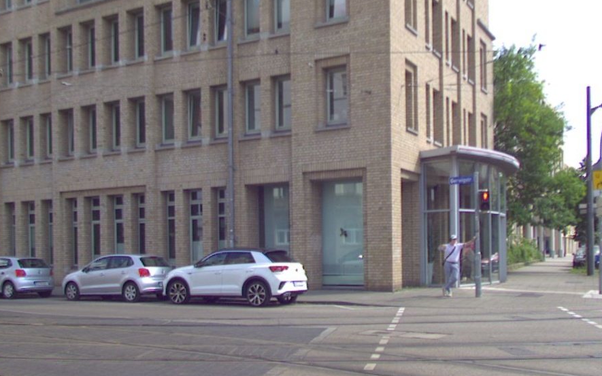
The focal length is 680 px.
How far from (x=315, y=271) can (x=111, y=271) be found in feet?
21.6

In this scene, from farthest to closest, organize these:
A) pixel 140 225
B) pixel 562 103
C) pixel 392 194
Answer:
pixel 562 103 > pixel 140 225 > pixel 392 194

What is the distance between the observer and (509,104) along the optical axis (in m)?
33.1

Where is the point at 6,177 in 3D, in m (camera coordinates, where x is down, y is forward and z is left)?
(-0.46, 29.19, 12.81)

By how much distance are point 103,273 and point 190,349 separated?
11214mm

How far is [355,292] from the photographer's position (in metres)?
21.2

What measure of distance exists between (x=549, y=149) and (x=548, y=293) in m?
14.6

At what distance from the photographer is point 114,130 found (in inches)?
1063

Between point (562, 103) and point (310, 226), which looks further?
point (562, 103)

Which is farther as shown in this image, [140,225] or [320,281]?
[140,225]

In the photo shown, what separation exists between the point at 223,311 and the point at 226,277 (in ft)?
5.09

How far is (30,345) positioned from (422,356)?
619 centimetres

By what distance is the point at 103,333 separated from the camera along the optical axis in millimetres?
12104

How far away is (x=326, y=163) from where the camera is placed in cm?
2180

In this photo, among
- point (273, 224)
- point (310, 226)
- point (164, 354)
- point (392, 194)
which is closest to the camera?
point (164, 354)

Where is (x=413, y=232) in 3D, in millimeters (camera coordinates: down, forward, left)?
(1474, 23311, -3860)

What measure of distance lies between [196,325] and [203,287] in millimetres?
4869

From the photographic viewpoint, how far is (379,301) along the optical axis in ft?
61.0

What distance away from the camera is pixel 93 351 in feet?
31.6

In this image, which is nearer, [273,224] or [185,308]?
[185,308]

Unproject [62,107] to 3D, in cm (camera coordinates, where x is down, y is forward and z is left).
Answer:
(-315, 2760, 968)

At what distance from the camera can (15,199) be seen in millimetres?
28875

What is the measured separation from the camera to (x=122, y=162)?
26004 mm
